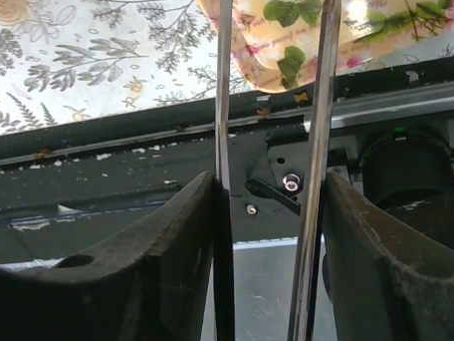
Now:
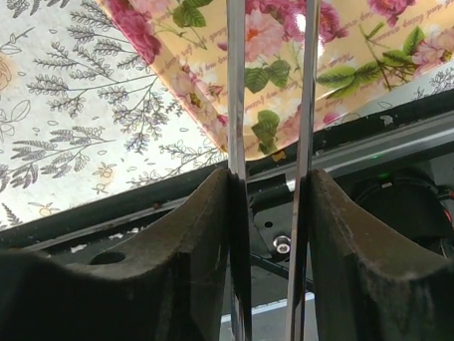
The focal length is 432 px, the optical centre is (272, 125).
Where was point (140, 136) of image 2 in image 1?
[172, 55]
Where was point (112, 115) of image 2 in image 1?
[147, 31]
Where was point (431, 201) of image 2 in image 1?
[443, 162]
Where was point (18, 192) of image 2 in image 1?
[56, 94]
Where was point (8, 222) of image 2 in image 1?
[44, 122]
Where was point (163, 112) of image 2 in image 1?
[196, 34]
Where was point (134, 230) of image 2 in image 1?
[156, 147]
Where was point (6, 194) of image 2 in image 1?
[45, 95]
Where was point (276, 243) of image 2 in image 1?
[285, 180]
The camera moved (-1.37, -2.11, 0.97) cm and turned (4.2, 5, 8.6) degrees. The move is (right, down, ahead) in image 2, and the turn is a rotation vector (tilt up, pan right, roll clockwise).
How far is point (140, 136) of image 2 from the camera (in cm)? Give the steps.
Same point in image 1: (172, 55)
Lens distortion: small
With the camera's turn undone = (172, 55) rotated by (-4.2, -5, -8.6) degrees = (125, 105)
Parallax in y = 105 - 136 = -31 px
Pixels from centre = 105 - 125 = -20 px
Depth = (focal length * move down - pixels from centre * move ahead) / parallax = (432 * (-2.11) - (-20) * 0.97) / (-31) = (-911.52 - (-19.4)) / (-31) = -892.12 / (-31) = 28.8 cm
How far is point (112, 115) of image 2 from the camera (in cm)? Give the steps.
Same point in image 1: (147, 31)
Lens distortion: small
With the camera's turn undone = (147, 31) rotated by (-4.2, -5, -8.6) degrees = (96, 84)
Parallax in y = 84 - 115 = -31 px
Pixels from centre = 84 - 125 = -41 px
Depth = (focal length * move down - pixels from centre * move ahead) / parallax = (432 * (-2.11) - (-41) * 0.97) / (-31) = (-911.52 - (-39.77)) / (-31) = -871.75 / (-31) = 28.1 cm
